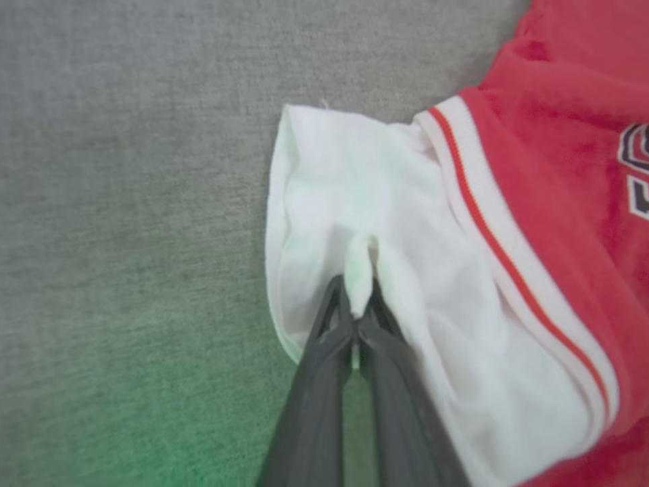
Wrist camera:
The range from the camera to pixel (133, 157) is 11.6 cm.
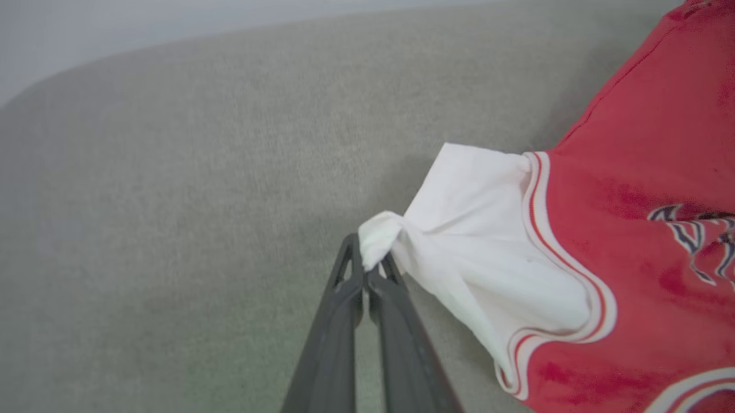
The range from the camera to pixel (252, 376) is 15.6 cm.
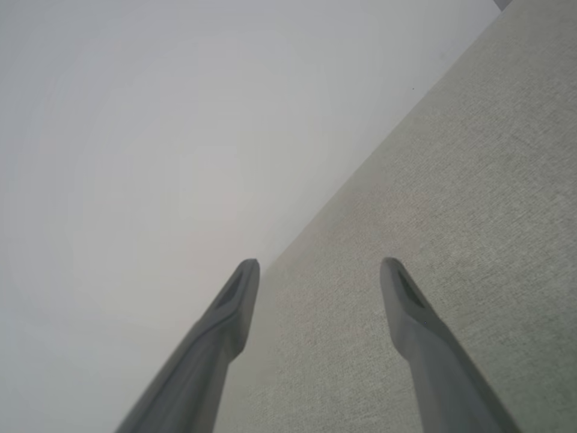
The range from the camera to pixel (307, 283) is 36.0 cm.
